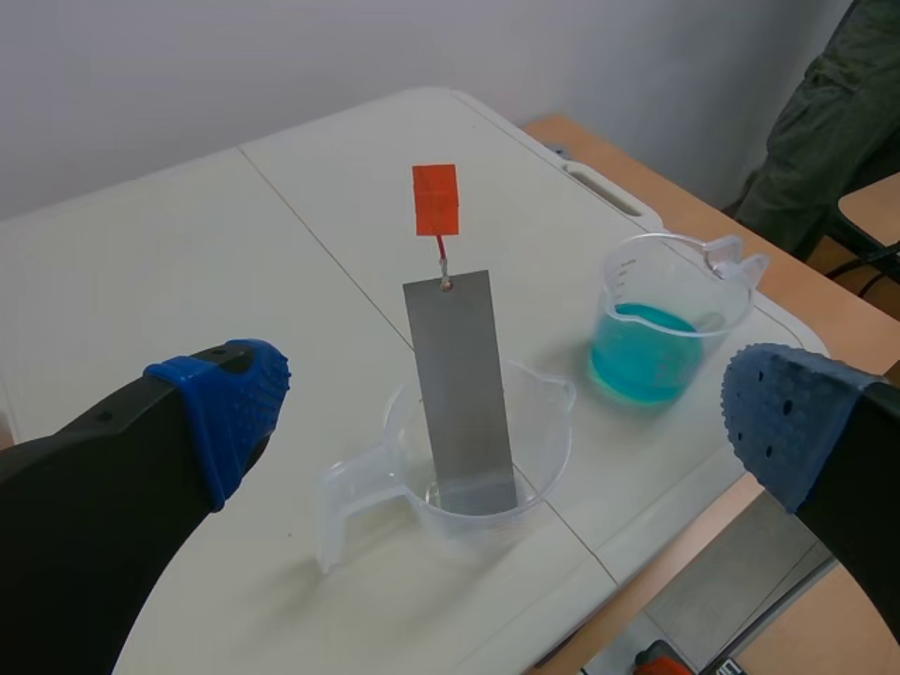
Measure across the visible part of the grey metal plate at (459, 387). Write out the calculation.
Physical size ~ 4.4 cm
Edges: (422, 401), (502, 390)
Size in pixels = sqrt((502 - 422)**2 + (401 - 390)**2) = 81 px
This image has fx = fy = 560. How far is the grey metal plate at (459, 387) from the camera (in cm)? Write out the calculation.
Depth = focal length * physical size / size in pixels = 560 * 4.4 / 81 = 30.4 cm
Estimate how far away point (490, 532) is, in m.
0.330
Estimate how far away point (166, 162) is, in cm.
66.7
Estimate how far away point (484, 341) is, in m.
0.294
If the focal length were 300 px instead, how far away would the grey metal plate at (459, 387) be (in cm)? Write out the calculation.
Depth = focal length * physical size / size in pixels = 300 * 4.4 / 81 = 16.3 cm
